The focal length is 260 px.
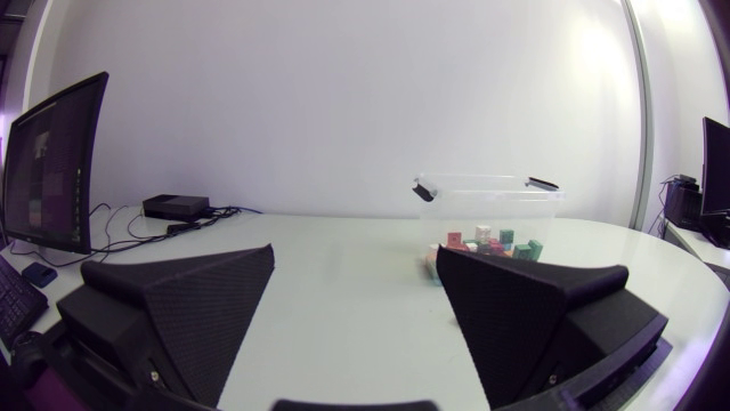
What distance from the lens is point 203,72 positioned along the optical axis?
73.6 centimetres

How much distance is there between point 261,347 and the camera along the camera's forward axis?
0.871 ft

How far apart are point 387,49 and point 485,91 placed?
1.125ft

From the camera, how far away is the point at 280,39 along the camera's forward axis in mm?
711

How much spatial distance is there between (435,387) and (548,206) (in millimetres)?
366

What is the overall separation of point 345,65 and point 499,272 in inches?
30.45

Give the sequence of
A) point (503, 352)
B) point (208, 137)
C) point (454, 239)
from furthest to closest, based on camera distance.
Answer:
1. point (208, 137)
2. point (454, 239)
3. point (503, 352)

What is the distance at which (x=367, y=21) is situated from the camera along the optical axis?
0.69 meters

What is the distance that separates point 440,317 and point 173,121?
39.91 inches

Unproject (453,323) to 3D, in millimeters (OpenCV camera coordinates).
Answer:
(143, 198, 317)

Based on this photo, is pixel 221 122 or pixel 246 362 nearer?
pixel 246 362

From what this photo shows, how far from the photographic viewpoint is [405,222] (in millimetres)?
772

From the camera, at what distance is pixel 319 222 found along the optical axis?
0.77 metres

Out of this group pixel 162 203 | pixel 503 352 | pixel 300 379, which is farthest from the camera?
pixel 162 203

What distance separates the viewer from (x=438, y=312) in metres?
0.35

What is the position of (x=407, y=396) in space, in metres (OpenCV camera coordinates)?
(0.056, 0.219, 0.200)

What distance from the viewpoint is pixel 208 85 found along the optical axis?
74.5 cm

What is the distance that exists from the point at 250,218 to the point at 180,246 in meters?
0.27

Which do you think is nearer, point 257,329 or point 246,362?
point 246,362

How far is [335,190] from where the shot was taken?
2.643 ft

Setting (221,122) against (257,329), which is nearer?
(257,329)

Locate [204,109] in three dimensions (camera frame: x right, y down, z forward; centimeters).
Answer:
(-51.9, -26.8, 76.3)

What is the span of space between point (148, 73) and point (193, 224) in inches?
27.09
